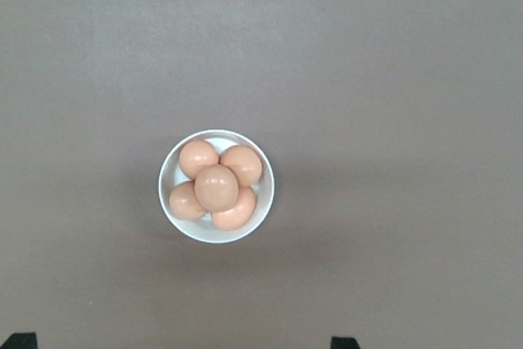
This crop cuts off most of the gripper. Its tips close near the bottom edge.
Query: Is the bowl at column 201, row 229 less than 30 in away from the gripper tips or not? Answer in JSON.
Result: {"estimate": true}
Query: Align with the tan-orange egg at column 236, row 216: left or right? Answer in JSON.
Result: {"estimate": "right"}
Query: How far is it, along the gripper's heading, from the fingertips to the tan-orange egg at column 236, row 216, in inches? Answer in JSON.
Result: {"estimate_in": 13.8}
